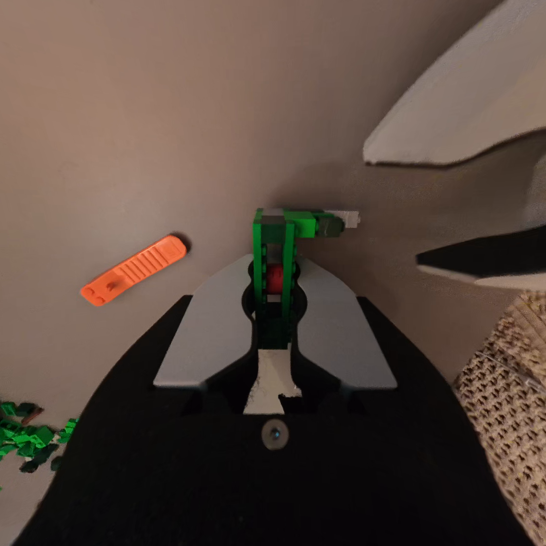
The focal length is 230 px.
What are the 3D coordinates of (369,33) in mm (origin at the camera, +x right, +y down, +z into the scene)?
(42, -104, 101)

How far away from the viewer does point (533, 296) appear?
0.669ft

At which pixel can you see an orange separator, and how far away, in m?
[134, 271], 0.145 m

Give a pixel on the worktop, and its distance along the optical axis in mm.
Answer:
(146,117), 112 mm

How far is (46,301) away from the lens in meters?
0.158

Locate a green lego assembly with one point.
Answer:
[275, 251]

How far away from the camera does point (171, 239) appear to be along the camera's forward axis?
0.448 ft

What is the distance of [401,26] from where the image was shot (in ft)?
0.329

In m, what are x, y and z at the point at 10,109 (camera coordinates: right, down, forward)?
(-0.121, -0.075, 0.107)

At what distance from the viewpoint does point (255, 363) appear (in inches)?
2.91

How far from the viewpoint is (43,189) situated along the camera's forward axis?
0.124 m

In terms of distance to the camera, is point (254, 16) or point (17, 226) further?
point (17, 226)

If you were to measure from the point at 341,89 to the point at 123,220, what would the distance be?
135 millimetres

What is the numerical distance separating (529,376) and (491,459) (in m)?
0.079

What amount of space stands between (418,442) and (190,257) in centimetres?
13.8

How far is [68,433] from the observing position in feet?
0.752

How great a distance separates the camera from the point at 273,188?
0.131m

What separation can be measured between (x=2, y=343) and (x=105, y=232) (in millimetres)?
135

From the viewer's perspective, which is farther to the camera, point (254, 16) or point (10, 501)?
point (10, 501)

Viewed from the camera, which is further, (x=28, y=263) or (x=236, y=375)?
(x=28, y=263)
